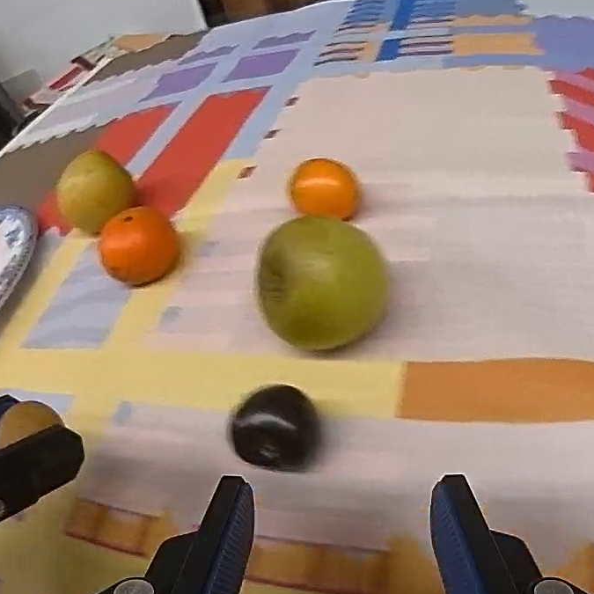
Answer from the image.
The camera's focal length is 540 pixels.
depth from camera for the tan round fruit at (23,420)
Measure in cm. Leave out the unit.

15.4

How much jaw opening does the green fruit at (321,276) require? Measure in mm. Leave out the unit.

47

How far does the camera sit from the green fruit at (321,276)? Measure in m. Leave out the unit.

0.177

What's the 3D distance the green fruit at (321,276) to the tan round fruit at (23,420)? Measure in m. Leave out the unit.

0.110

